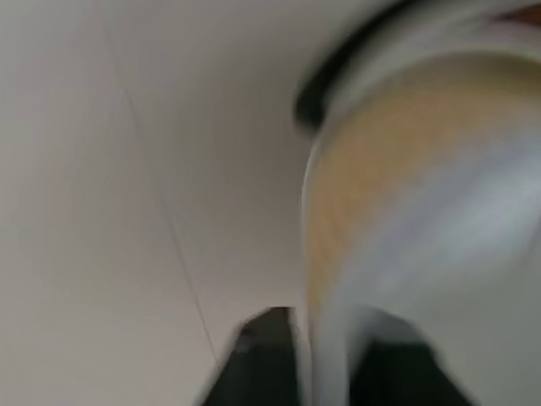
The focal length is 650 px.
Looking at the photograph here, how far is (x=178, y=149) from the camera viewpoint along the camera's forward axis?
1.037ft

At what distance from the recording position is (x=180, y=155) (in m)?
0.32

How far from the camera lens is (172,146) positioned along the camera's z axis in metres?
0.32

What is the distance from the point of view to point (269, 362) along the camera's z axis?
0.07 meters

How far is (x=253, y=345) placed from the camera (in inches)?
2.83

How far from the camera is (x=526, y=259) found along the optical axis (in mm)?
146

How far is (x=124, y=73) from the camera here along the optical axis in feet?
1.08
